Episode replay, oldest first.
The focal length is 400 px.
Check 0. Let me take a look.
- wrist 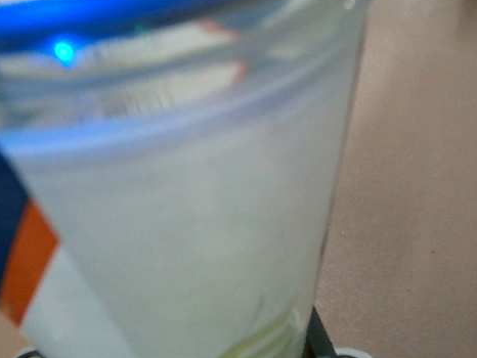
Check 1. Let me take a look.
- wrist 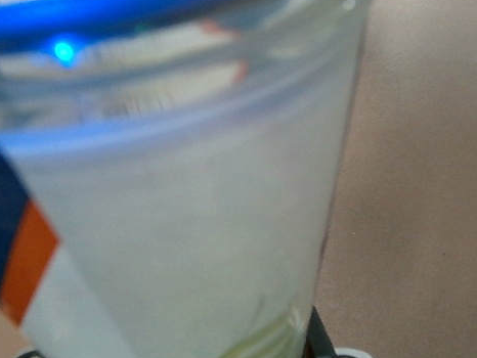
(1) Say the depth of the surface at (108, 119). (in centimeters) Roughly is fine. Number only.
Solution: 9
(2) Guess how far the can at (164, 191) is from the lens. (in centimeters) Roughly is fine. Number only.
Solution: 8
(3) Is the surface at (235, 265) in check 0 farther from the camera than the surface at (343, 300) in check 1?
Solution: no
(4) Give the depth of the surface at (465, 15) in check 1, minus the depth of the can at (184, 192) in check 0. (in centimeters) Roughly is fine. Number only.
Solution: 39
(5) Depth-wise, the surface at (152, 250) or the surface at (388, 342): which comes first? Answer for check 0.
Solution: surface at (152, 250)
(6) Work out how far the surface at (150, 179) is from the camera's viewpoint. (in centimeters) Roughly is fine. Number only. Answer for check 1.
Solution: 8
